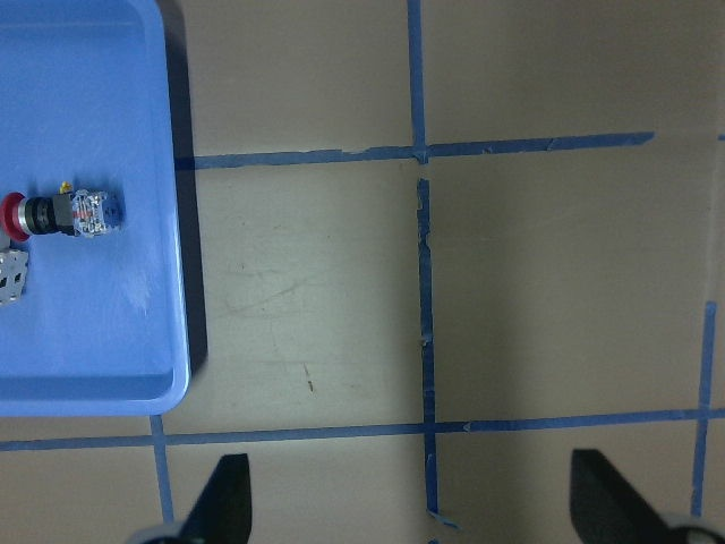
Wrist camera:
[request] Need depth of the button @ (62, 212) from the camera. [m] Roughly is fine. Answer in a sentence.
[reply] From where the picture was taken, the button @ (62, 212) is about 0.40m away.
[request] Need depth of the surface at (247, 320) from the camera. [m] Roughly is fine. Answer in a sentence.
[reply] From where the picture was taken, the surface at (247, 320) is about 0.44m away.
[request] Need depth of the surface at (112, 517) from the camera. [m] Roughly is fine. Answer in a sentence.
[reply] From where the picture was taken, the surface at (112, 517) is about 0.48m away.
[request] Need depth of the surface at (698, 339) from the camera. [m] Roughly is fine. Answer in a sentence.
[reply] From where the picture was taken, the surface at (698, 339) is about 0.45m away.
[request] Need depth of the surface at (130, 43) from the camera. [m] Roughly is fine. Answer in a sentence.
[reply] From where the picture was taken, the surface at (130, 43) is about 0.40m away.
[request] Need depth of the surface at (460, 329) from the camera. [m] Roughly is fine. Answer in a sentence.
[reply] From where the picture was taken, the surface at (460, 329) is about 0.45m away.
